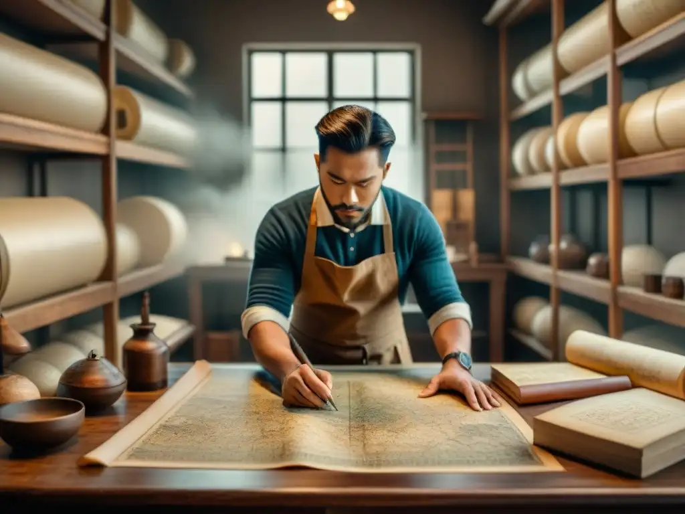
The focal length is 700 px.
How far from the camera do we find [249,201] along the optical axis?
20.2 feet

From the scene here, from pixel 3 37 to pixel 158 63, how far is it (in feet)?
8.38

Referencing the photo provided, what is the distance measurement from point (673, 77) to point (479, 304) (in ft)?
8.80

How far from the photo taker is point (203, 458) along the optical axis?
154 centimetres

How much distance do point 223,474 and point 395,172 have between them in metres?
4.95

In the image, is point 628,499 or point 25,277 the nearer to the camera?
point 628,499

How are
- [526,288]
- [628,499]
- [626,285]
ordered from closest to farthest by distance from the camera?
[628,499] → [626,285] → [526,288]

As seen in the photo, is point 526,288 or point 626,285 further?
point 526,288

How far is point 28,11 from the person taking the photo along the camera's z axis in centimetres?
325

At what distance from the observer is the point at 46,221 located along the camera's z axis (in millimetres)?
2959

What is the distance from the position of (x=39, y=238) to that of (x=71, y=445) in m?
1.43

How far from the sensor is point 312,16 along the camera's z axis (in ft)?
19.8

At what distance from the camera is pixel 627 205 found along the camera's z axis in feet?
14.7

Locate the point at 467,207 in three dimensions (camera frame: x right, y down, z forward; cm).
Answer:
(104, -41, 588)

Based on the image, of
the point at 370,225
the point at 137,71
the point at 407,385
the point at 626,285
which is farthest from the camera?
the point at 137,71

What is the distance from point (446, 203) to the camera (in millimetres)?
5840

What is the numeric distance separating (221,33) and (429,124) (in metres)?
1.96

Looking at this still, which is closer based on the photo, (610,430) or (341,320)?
(610,430)

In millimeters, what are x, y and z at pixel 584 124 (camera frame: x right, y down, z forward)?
(1382, -759, 4020)

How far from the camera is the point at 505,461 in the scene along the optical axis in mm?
1523

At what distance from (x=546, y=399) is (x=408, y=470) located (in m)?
0.66

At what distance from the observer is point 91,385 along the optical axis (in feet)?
6.08

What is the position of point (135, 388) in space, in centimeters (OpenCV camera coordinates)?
(-63, 40, 213)
